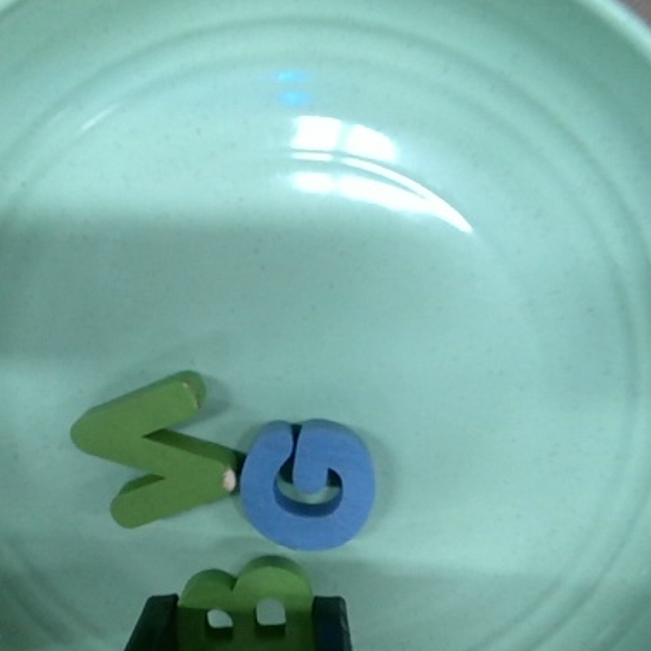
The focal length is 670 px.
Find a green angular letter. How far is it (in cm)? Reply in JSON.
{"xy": [154, 449], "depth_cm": 15.3}
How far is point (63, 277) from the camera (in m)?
0.15
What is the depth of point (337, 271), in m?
0.15
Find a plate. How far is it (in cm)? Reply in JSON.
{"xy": [510, 232], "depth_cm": 14.2}
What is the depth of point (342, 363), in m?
0.15
